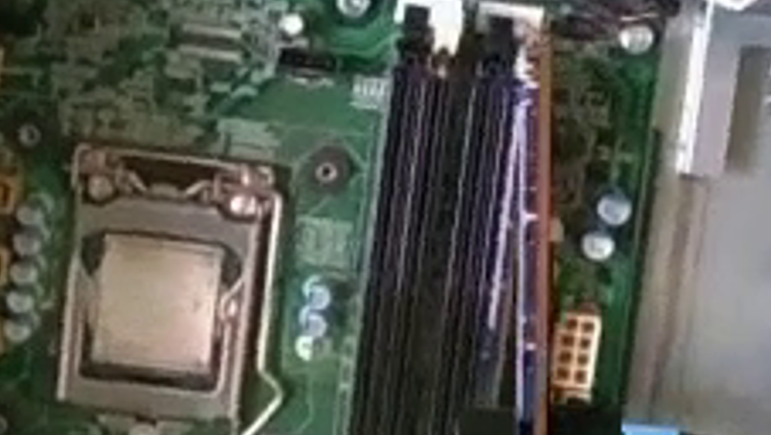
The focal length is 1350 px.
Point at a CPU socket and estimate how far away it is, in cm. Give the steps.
Position in the image: (171, 232)
Endpoints: (158, 420), (178, 159)
Apparent span = sqrt((178 - 158)^2 + (420 - 159)^2) = 262 px
Actual span ≈ 6.6 cm
Distance from the camera = focal length * actual span / apparent span = 1350 * 6.6 / 262 = 34.0 cm
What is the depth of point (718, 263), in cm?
36.5
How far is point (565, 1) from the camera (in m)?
0.344
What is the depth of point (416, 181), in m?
0.337
